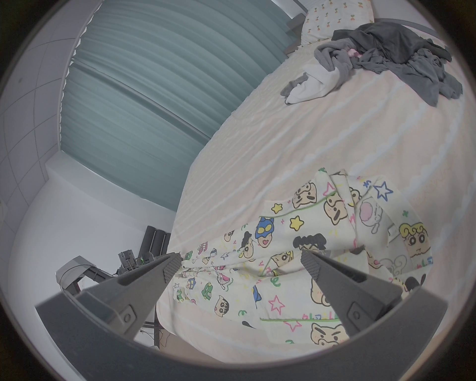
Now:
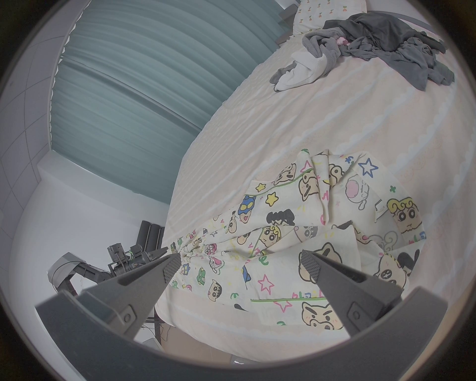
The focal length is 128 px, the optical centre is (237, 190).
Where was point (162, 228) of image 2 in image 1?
[167, 234]
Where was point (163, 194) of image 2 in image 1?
[170, 201]
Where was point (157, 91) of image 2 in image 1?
[167, 99]
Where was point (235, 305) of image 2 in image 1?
[243, 322]
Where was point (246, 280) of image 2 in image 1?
[256, 299]
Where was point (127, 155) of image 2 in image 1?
[135, 160]
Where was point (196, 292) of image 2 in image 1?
[202, 306]
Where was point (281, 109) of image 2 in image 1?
[293, 123]
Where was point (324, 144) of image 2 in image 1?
[338, 163]
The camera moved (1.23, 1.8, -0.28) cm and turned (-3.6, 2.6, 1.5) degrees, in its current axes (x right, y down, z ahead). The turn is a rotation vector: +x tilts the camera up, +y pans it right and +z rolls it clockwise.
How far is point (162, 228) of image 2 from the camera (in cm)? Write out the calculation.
Match in image 1: (167, 234)
Lens distortion: too large to triangulate
Depth ≈ 204.5 cm
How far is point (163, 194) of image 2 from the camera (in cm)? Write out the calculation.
Match in image 1: (170, 201)
Lens distortion: too large to triangulate
Depth ≈ 216.8 cm
